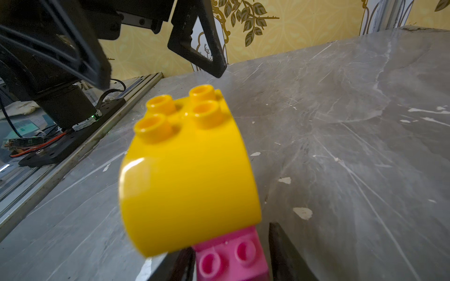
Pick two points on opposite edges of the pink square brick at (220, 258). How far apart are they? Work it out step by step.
Physical size ~ 2.7 cm
Endpoints: (196, 262), (263, 253)
Size in pixels = sqrt((263 - 196)**2 + (262 - 253)**2) = 68 px
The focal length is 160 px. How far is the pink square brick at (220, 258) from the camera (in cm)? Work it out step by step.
Depth = focal length * physical size / size in pixels = 160 * 2.7 / 68 = 6.4 cm
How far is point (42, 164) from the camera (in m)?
0.224
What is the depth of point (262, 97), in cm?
25.1
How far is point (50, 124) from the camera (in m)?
0.328
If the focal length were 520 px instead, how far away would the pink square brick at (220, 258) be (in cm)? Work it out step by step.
Depth = focal length * physical size / size in pixels = 520 * 2.7 / 68 = 20.6 cm
